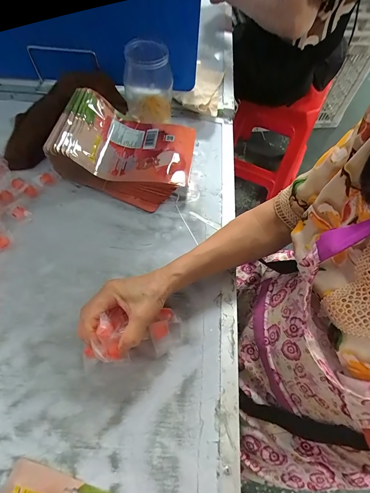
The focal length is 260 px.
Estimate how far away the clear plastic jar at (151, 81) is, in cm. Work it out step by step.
Opposite edges: (148, 39), (148, 123)
Real span ~ 16.8 cm
Apparent span = 123 - 39 = 84 px
Depth = focal length * real span / apparent span = 260 * 16.8 / 84 = 52.0 cm
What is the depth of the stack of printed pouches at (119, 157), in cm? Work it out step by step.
Opposite edges: (55, 125), (189, 177)
Real span ~ 27.1 cm
Apparent span = sqrt((189 - 55)**2 + (177 - 125)**2) = 144 px
Depth = focal length * real span / apparent span = 260 * 27.1 / 144 = 48.9 cm
